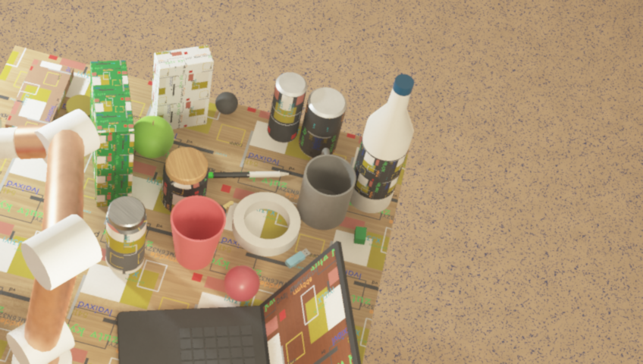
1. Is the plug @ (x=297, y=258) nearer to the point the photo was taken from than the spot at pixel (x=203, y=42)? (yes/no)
Yes.
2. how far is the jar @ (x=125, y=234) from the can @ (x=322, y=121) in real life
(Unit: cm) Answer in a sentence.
In the real scene, the can @ (x=322, y=121) and the jar @ (x=125, y=234) are separated by 40 centimeters, point to point.
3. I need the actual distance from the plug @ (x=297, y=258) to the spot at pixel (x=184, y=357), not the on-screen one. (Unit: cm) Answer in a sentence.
The plug @ (x=297, y=258) and the spot at pixel (x=184, y=357) sit about 26 centimeters from each other.
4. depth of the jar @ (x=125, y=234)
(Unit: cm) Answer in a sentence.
The depth at the jar @ (x=125, y=234) is 187 centimeters.
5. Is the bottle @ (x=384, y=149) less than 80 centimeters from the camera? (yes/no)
No.
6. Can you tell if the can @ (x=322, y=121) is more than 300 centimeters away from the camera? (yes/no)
No.
